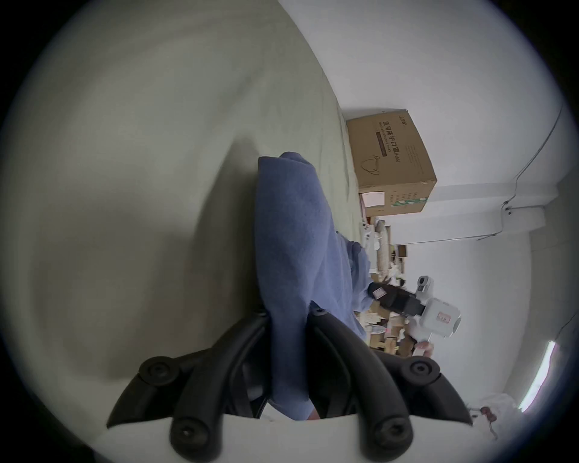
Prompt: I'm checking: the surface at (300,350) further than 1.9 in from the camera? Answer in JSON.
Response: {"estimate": true}

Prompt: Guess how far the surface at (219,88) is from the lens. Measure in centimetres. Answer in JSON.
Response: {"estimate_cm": 9.2}

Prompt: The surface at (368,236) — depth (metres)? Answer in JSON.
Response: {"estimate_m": 0.859}

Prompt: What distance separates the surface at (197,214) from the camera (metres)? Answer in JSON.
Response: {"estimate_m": 0.083}

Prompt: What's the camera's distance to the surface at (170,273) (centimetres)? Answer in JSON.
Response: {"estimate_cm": 6.7}

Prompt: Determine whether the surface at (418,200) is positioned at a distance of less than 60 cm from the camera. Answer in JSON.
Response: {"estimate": false}

